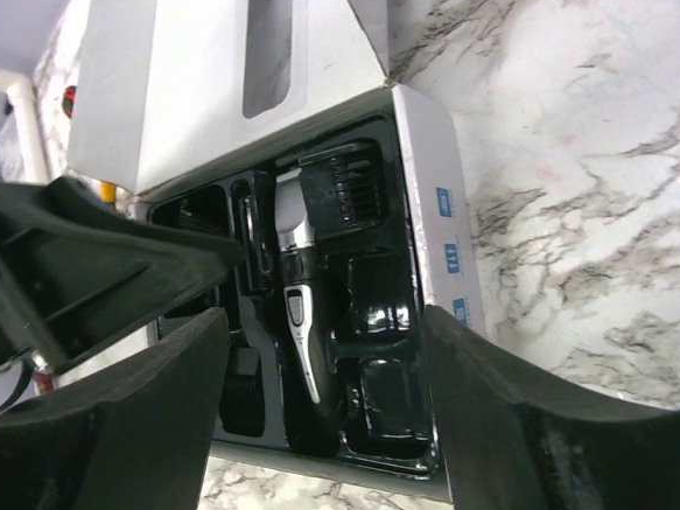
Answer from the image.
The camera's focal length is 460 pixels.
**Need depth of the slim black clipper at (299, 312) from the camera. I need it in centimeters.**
28.6

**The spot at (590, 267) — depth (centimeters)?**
22.8

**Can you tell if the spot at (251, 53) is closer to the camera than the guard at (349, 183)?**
no

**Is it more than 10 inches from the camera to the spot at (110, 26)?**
yes

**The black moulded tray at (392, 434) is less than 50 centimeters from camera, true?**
yes

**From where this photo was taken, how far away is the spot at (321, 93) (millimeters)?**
260

